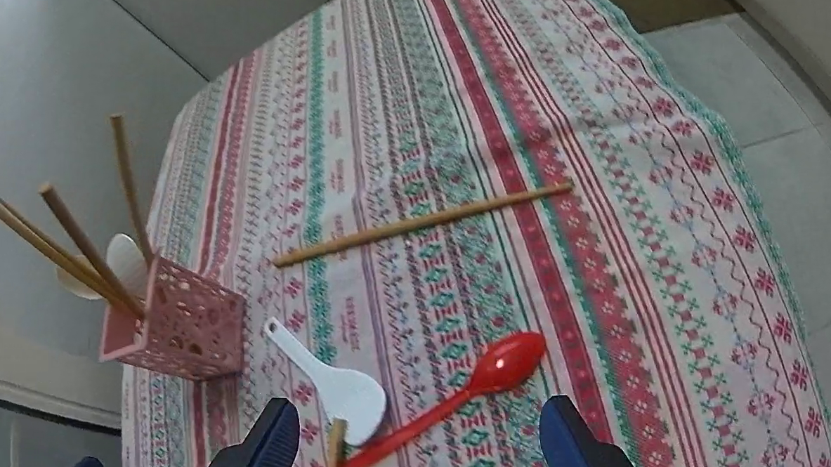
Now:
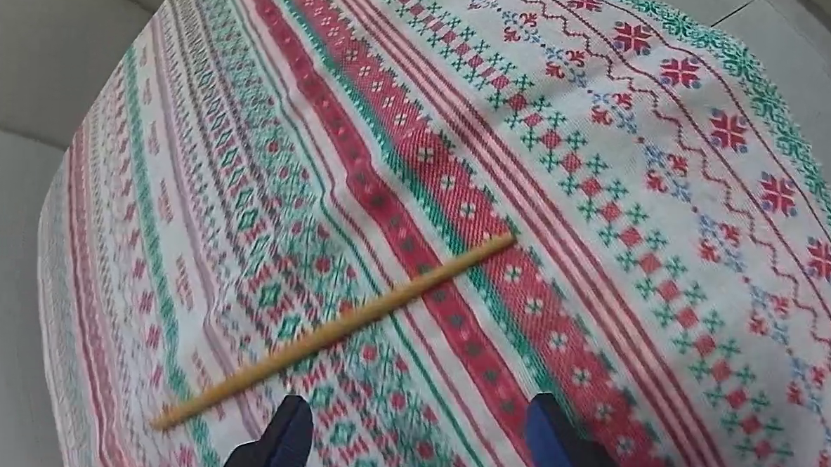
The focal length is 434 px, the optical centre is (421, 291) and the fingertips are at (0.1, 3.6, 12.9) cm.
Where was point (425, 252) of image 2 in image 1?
[520, 184]
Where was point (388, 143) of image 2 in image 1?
[514, 127]
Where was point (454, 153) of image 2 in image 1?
[550, 140]
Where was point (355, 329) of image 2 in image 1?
[465, 216]
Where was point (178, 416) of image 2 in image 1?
[299, 256]
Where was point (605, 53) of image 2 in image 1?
[646, 111]
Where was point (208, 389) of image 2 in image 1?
[339, 238]
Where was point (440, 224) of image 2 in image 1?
[533, 173]
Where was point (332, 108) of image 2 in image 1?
[483, 100]
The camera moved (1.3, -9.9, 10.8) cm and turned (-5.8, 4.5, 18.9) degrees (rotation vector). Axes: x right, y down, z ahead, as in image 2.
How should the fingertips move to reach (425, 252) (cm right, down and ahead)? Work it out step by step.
Match in image 1: (520, 184)
Lens distortion: too large to triangulate
Depth ≈ 16.7 cm
Right of the camera = (x − centre x) × depth ÷ focal length = (425 − 421) × 16.7 ÷ 434 = 0.2 cm
Down from the camera = (y − centre y) × depth ÷ focal length = (252 − 291) × 16.7 ÷ 434 = -1.5 cm
From the fingertips = (right, down, depth) − fingertips = (0.2, -1.5, 16.7) − (0.1, 3.6, 12.9) = (0.1, -5.1, 3.8) cm
Would closing now pinch that exact spot? no
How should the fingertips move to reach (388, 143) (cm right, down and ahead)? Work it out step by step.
Match in image 1: (514, 127)
Lens distortion: too large to triangulate
Depth ≈ 17.6 cm
Right of the camera ≈ -1.4 cm
Down from the camera ≈ -6.3 cm
From the fingertips = (right, down, depth) − fingertips = (-1.4, -6.3, 17.6) − (0.1, 3.6, 12.9) = (-1.5, -9.9, 4.7) cm
Would closing now pinch that exact spot? no
